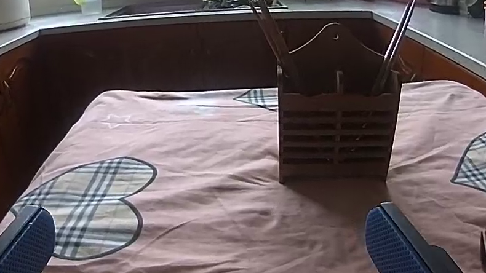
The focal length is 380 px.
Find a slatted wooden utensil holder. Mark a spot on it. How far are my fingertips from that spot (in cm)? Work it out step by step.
Where the fingertips would meet: pixel (205, 196), depth ≈ 13.1 cm
Slatted wooden utensil holder: pixel (335, 133), depth ≈ 42.4 cm
Forward = object depth - fingertip depth = 42.4 - 13.1 = 29.3 cm
Right of the fingertips ≈ 15.1 cm
Down from the fingertips ≈ 0.8 cm
Total distance = √(forward² + right² + down²) = √(29.3² + 15.1² + 0.8²) = 33.0 cm
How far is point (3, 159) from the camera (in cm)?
126.0
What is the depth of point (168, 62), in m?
1.549
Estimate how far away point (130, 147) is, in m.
0.557
